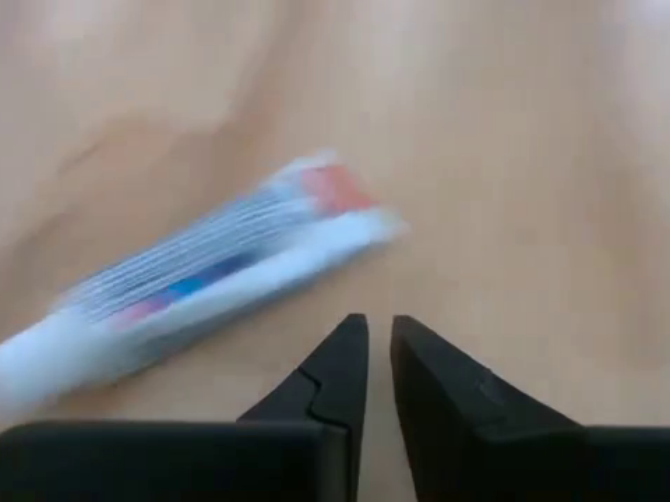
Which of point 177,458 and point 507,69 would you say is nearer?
point 177,458

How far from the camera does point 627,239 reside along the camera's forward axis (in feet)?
0.437

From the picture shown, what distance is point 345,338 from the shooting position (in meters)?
0.088

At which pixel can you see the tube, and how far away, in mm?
[173,285], 105 mm

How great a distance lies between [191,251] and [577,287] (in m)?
0.103

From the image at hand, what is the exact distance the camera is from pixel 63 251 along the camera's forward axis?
121mm

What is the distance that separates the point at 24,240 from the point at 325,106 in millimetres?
97

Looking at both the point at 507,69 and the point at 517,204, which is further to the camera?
the point at 507,69

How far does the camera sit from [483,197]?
0.135m

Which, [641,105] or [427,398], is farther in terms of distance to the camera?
[641,105]

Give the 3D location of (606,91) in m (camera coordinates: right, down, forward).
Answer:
(0.102, -0.060, 0.166)

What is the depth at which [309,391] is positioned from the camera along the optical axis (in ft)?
0.221

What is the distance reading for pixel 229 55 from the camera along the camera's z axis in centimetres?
16.7

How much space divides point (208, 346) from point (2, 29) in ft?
0.533

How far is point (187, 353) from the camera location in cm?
10.8

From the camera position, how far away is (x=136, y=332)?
0.333ft

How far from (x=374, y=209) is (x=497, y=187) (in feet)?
0.130

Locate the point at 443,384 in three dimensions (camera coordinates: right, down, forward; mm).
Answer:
(17, 21, 70)
